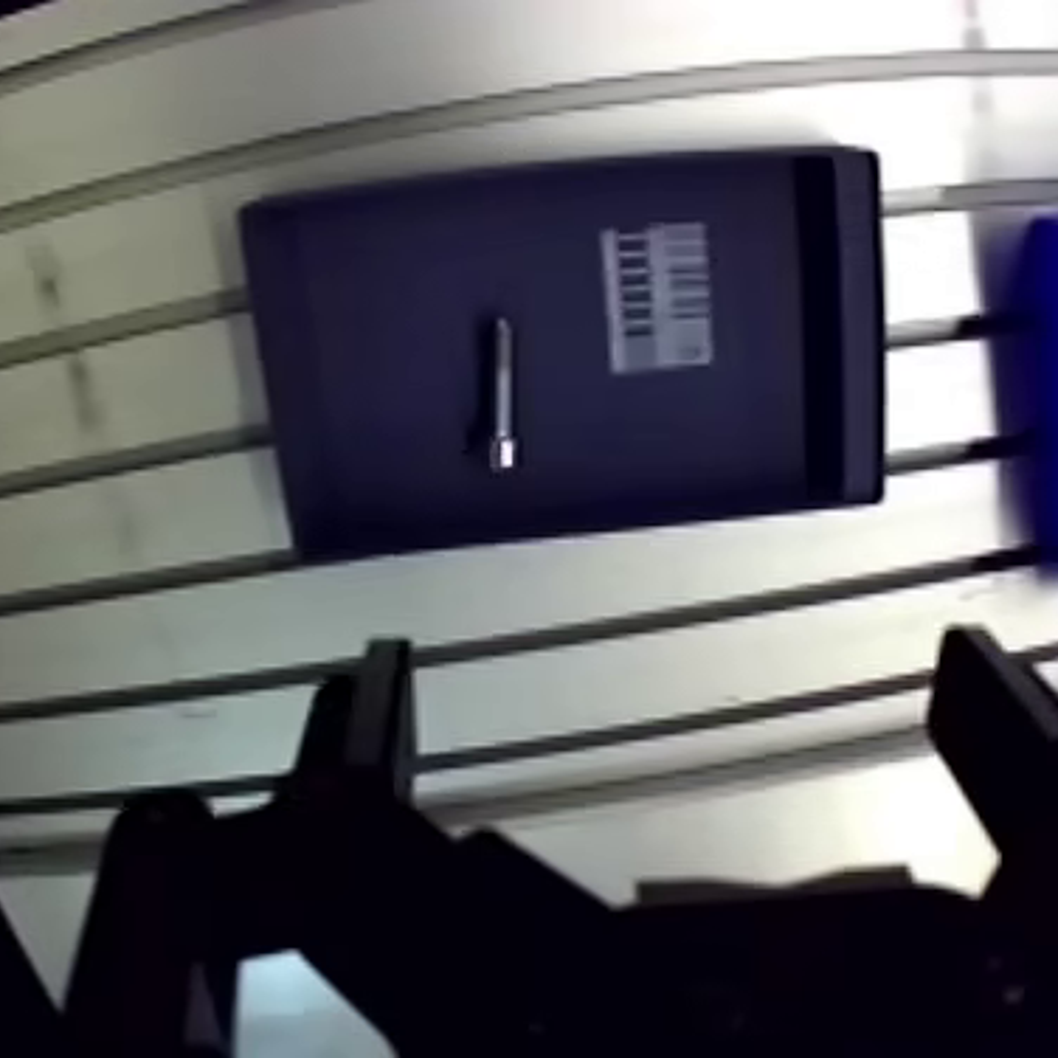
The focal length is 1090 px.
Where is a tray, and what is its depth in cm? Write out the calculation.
Position in the image: (398, 367)
Endpoints: (263, 380), (882, 315)
Size in pixels = sqrt((882 - 263)^2 + (380 - 315)^2) = 622 px
True size: about 20.8 cm
Distance from the camera = focal length * true size / size in pixels = 1090 * 20.8 / 622 = 36.5 cm
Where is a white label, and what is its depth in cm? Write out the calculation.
Position in the image: (654, 294)
Endpoints: (654, 226), (662, 369)
Size in pixels = sqrt((662 - 654)^2 + (369 - 226)^2) = 143 px
True size: about 5.0 cm
Distance from the camera = focal length * true size / size in pixels = 1090 * 5.0 / 143 = 38.1 cm
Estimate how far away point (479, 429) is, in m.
0.380
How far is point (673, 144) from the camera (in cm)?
34.7
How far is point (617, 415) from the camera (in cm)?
37.9
